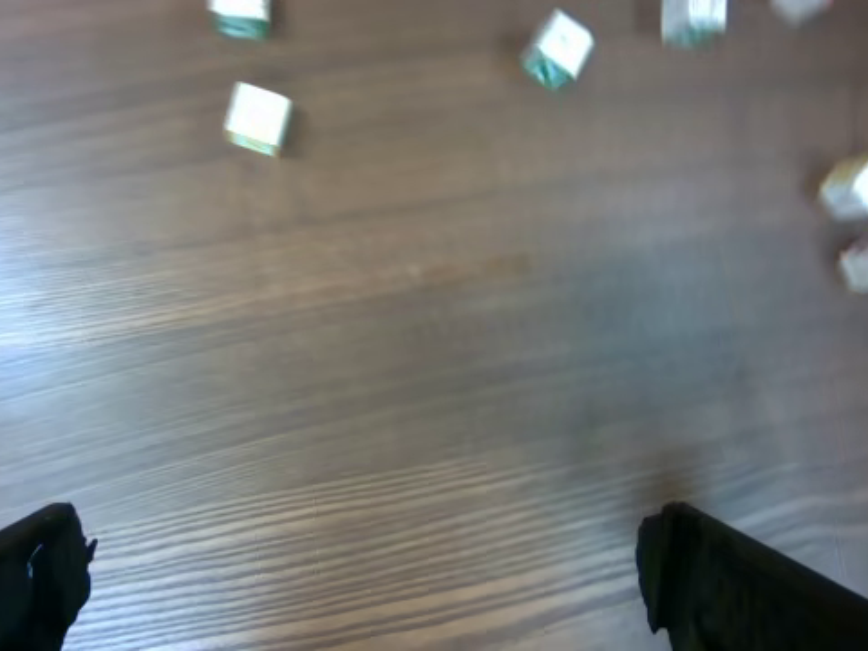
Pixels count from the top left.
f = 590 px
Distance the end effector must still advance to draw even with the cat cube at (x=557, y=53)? I'd say 35.7 cm.
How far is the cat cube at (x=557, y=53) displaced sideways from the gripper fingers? Close to 12.3 cm to the right.
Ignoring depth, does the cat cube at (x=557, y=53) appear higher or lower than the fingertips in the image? The cat cube at (x=557, y=53) is higher in the image.
